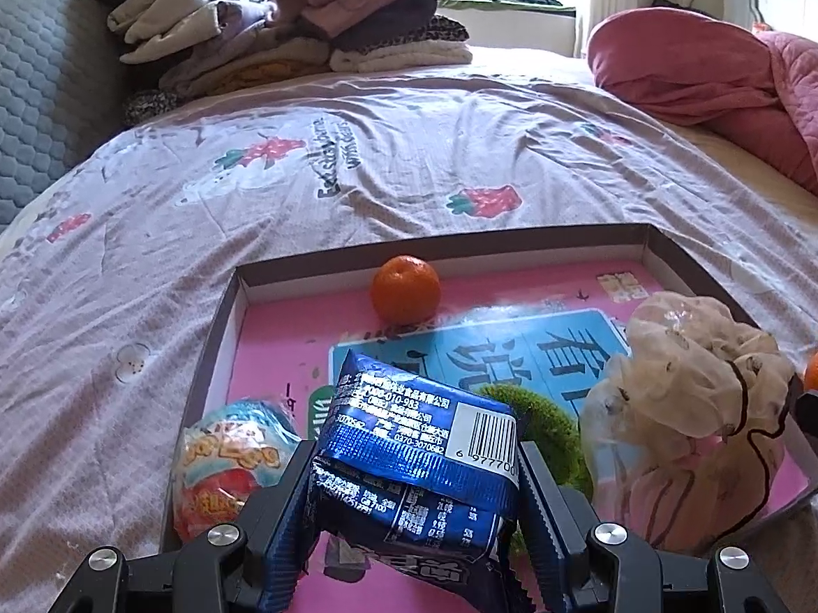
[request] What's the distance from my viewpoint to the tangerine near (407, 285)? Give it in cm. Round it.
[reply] 24 cm
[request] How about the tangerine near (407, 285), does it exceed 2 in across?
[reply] nope
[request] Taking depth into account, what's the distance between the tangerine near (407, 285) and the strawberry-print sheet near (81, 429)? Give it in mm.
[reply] 213 mm
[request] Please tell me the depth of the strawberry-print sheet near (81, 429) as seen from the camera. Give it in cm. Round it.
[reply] 19 cm
